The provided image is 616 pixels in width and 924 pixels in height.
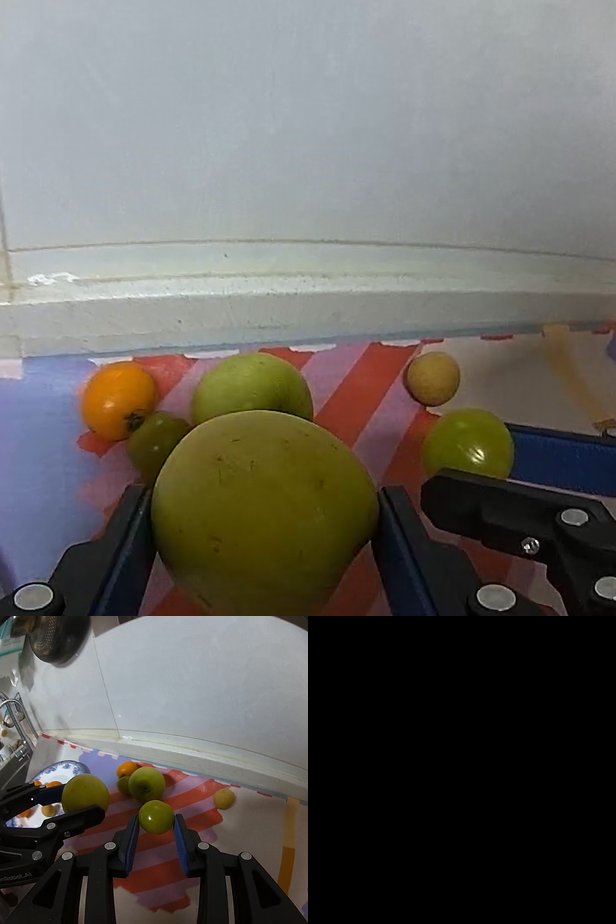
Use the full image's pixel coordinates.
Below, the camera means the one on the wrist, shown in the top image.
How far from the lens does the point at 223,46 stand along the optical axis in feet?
0.633

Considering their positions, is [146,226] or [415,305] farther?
[415,305]

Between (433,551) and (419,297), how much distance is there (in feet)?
0.680

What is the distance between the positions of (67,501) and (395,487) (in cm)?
14.2

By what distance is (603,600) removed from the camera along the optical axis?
0.075m

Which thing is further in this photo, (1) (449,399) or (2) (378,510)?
(1) (449,399)

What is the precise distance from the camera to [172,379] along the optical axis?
244 mm

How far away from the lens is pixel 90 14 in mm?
168

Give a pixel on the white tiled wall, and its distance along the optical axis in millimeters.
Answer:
[270, 81], 208 millimeters

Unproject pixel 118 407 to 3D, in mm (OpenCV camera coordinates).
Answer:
(-78, 40, 205)

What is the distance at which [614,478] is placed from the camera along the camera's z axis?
14.2cm

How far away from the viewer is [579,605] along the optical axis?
0.267 feet

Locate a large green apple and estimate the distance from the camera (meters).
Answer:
(259, 519), 0.093 meters

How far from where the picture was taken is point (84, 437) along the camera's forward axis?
0.212 m

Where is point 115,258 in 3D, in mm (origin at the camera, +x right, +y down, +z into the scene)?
(-90, -24, 236)

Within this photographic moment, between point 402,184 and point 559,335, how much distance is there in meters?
0.163

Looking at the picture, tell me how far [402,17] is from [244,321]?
163 millimetres

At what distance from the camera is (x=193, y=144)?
0.706 ft

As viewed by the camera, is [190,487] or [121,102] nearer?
[190,487]
